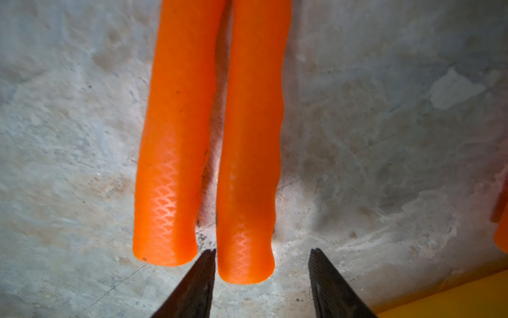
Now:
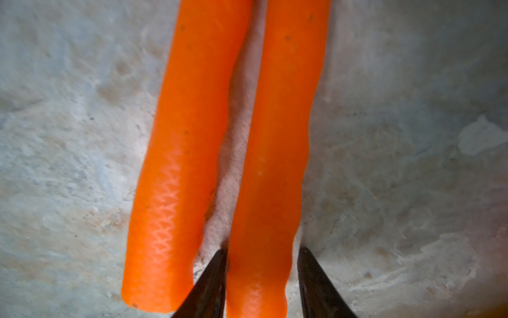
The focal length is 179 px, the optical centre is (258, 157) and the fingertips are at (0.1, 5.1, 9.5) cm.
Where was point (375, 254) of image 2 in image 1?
[358, 213]
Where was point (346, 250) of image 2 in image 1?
[330, 209]
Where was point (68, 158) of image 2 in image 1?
[72, 126]
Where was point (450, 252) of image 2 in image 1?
[431, 210]
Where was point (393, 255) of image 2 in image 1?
[376, 214]
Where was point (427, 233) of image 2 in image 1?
[407, 190]
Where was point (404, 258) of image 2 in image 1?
[386, 217]
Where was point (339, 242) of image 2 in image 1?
[323, 201]
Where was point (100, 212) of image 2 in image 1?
[104, 178]
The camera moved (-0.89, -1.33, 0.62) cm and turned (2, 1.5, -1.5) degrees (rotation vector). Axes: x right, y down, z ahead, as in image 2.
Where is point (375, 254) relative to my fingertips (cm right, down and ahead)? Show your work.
Same point in image 1: (358, 213)
Lens distortion: small
Corrected for the turn = (358, 213) rotated by (-2, -1.5, 1.5) degrees = (352, 222)
Parallax in y = 222 - 254 = -32 px
Pixels from centre = 222 - 157 = 65 px
Depth = (focal length * move down - pixels from centre * move ahead) / parallax = (179 * (-1.33) - 65 * 0.62) / (-32) = (-238.07 - 40.3) / (-32) = -278.37 / (-32) = 8.7 cm
Right of the camera ≈ 5.7 cm
Down from the camera ≈ 4.4 cm
From the fingertips = (right, down, depth) - fingertips = (5.7, 4.4, 8.7) - (0.1, 5.1, 9.5) = (5.6, -0.7, -0.8) cm
Is that point where the fingertips would close? no
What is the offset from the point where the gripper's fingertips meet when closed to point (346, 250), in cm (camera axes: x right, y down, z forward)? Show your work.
Same point in image 1: (330, 209)
Lens distortion: small, but non-square pixels can throw off triangulation
Depth by eye ≈ 9.2 cm
Right of the camera ≈ 4.5 cm
Down from the camera ≈ 4.4 cm
From the fingertips = (right, down, depth) - fingertips = (4.5, 4.4, 9.2) - (0.1, 5.1, 9.5) = (4.4, -0.7, -0.3) cm
Is that point where the fingertips would close? maybe
